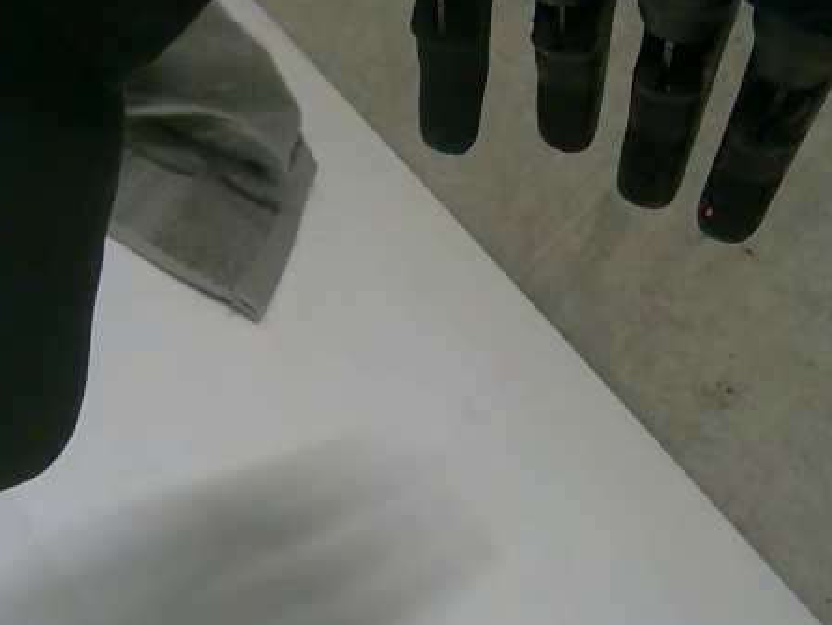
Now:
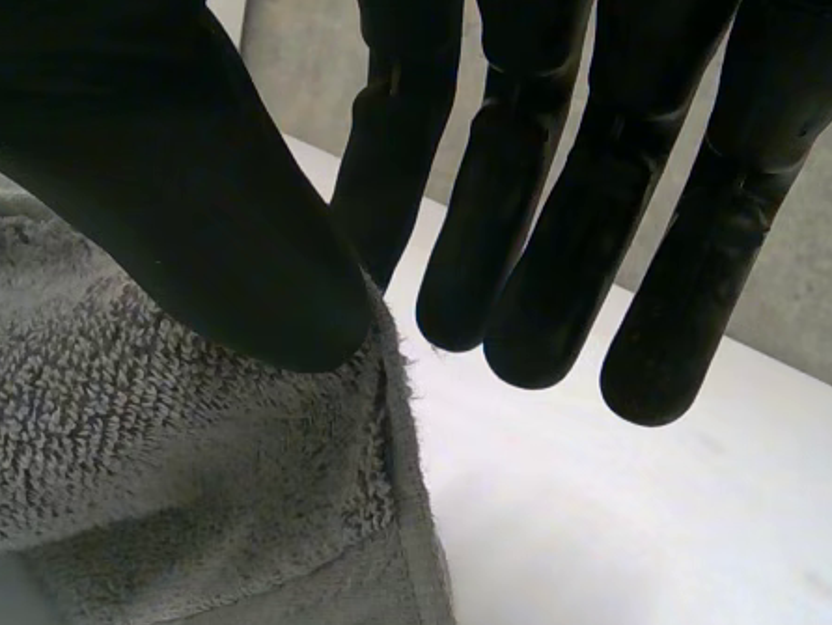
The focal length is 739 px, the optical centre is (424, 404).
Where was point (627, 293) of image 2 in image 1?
[491, 265]
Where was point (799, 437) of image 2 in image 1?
[561, 438]
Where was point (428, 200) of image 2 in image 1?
[348, 107]
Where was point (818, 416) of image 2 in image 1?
[594, 429]
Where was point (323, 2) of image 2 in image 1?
out of view
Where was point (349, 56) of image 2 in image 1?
out of view
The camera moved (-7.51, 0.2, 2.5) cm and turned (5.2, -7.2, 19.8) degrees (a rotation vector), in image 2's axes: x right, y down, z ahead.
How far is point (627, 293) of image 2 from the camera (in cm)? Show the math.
Same point in image 1: (491, 265)
Lens distortion: small
Without the rotation = (491, 265) rotated by (-5.2, 7.2, -19.8) degrees = (543, 300)
Disparity in x = 543 − 627 = -84 px
Pixels from centre = 543 − 424 = 119 px
Depth = (focal length × move right − pixels from centre × move ahead) ÷ disparity = (739 × (-7.51) − 119 × 2.5) ÷ (-84) = (-5549.89 − 297.5) ÷ (-84) = -5847.39 ÷ (-84) = 69.6 cm
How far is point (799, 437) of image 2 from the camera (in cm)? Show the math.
Same point in image 1: (561, 438)
Lens distortion: small
Without the rotation = (561, 438) rotated by (-5.2, 7.2, -19.8) degrees = (674, 440)
Disparity in x = 674 − 799 = -125 px
Pixels from centre = 674 − 424 = 250 px
Depth = (focal length × move right − pixels from centre × move ahead) ÷ disparity = (739 × (-7.51) − 250 × 2.5) ÷ (-125) = (-5549.89 − 625) ÷ (-125) = -6174.89 ÷ (-125) = 49.4 cm
